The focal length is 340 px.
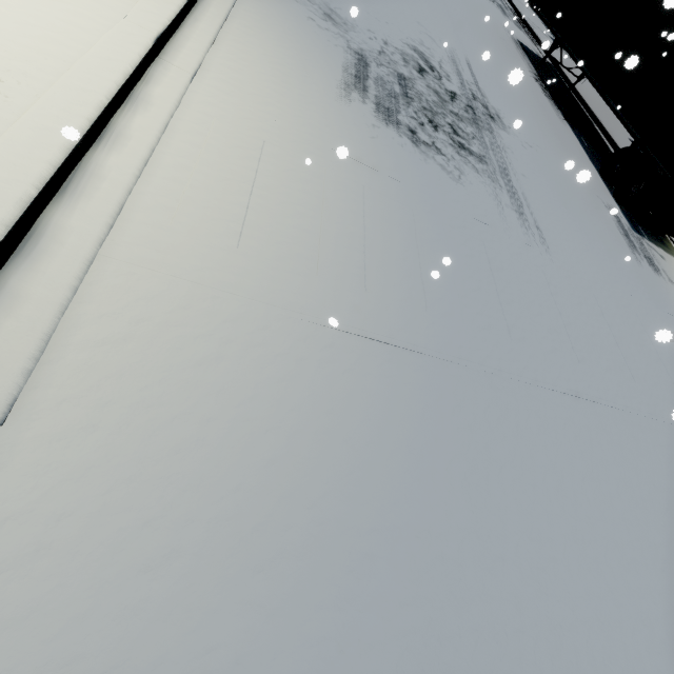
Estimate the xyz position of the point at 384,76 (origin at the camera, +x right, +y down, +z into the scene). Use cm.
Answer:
(100, -543, 702)

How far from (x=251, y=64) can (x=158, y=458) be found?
18.0 feet

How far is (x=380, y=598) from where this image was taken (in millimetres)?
2328

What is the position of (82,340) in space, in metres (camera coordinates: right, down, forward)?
(-1.71, 0.02, 2.27)

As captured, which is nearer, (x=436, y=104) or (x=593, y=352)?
(x=593, y=352)

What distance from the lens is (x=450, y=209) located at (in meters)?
5.50

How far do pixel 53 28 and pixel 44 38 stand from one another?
0.21 meters

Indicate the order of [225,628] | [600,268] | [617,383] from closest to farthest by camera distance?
[225,628]
[617,383]
[600,268]

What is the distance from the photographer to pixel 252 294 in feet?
10.0

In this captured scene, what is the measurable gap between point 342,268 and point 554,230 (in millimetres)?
5879

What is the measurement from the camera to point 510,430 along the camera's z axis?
3.68 m

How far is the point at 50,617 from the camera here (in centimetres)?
165

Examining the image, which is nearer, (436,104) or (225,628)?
(225,628)

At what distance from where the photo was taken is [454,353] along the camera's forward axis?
3.86m

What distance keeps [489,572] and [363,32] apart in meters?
10.3

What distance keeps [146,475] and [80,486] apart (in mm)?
330

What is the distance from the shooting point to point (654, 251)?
9945 mm

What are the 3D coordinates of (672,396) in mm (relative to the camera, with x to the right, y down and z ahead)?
(5820, 1032, 5848)

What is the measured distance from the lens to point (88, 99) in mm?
2883

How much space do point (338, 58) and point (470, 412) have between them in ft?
22.6

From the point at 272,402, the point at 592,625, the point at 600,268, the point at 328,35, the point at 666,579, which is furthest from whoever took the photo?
the point at 600,268

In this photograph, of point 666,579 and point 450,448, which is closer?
point 450,448

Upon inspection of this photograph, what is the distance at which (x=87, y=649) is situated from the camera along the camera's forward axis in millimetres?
1655
